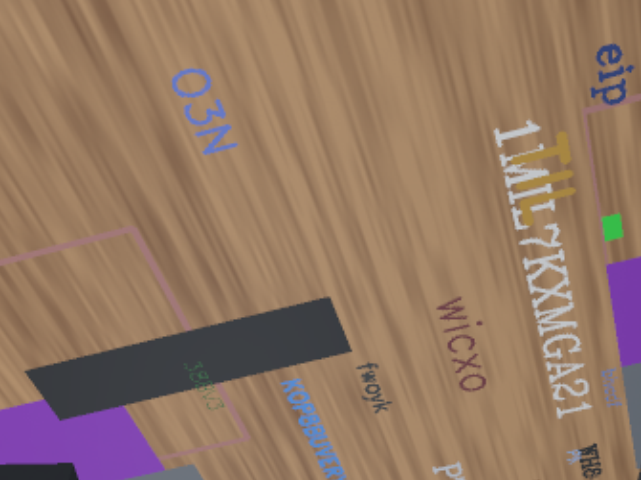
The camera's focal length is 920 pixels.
how far away is the spot at pixel (155,205) from the camera in this shot
[mm] Number only.
237
What depth would a depth sensor at the camera report for the spot at pixel (351,203) in mm? Number only.
237
How much distance separates the camera from the spot at pixel (215,356) in mm? Number only.
270
Does the spot at pixel (305,404) appear deeper in the image than the spot at pixel (640,90)? Return a boolean.
true
